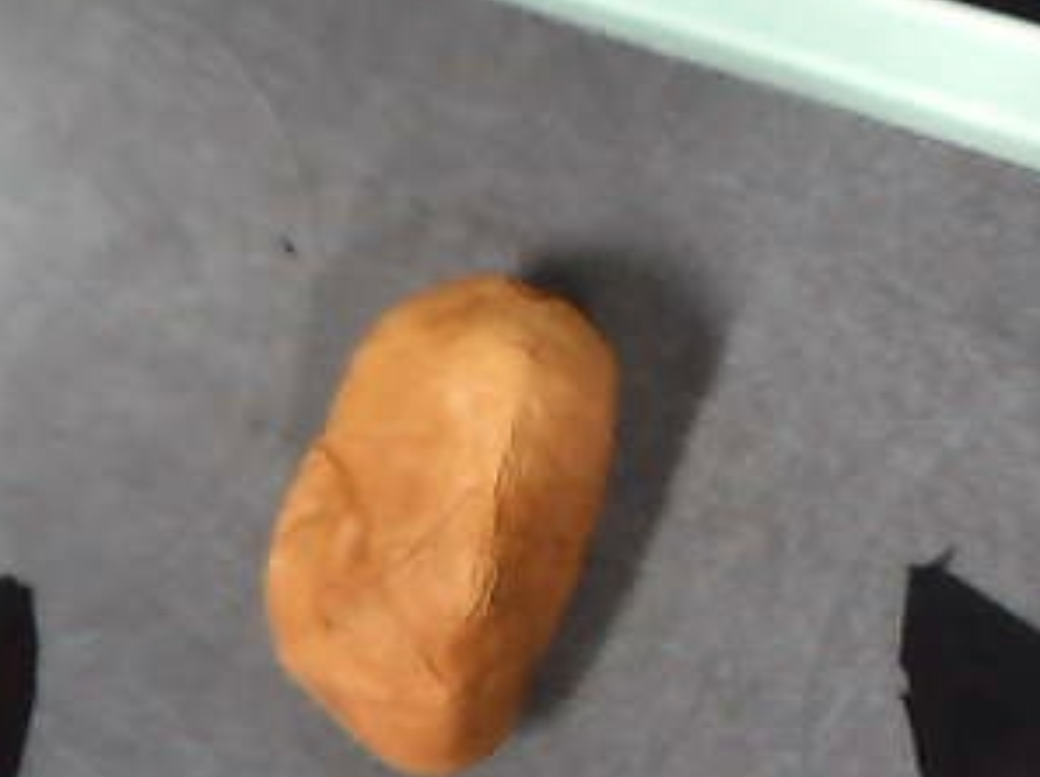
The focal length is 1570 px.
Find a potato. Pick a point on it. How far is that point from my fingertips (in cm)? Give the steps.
Where the fingertips would meet: pixel (478, 626), depth ≈ 12.3 cm
Potato: pixel (432, 530), depth ≈ 27.5 cm
Ahead = object depth - fingertip depth = 27.5 - 12.3 = 15.2 cm
Right of the fingertips ≈ -0.7 cm
Down from the fingertips ≈ 2.0 cm
Total distance = √(ahead² + right² + down²) = √(15.2² + (-0.7)² + 2.0²) = 15.3 cm
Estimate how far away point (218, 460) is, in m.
0.350
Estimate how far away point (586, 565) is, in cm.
31.4
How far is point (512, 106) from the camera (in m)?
0.336
